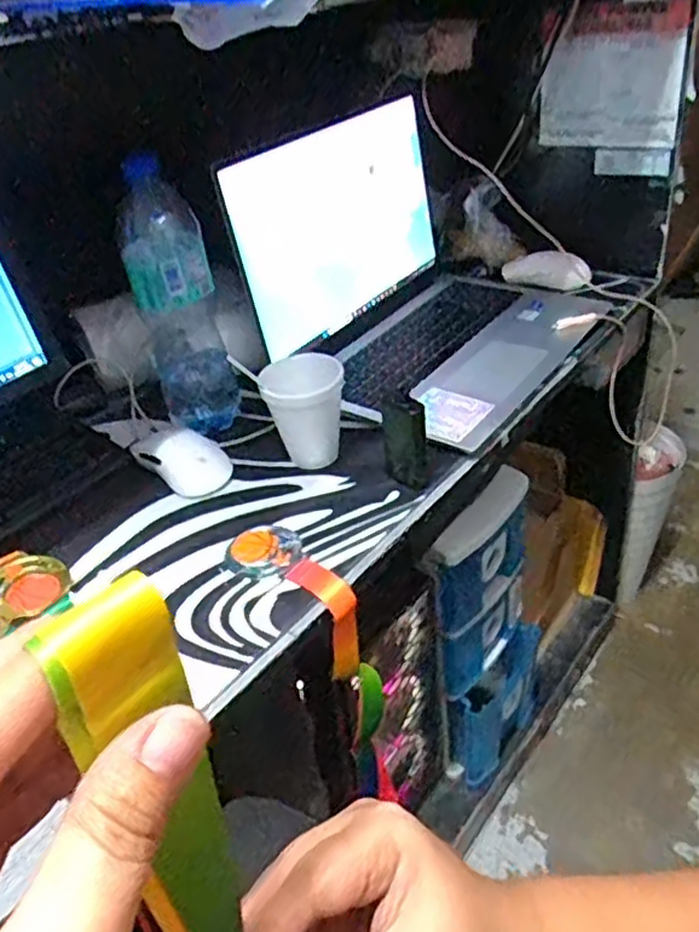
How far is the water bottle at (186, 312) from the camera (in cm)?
71.2
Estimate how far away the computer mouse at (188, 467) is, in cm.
70.5
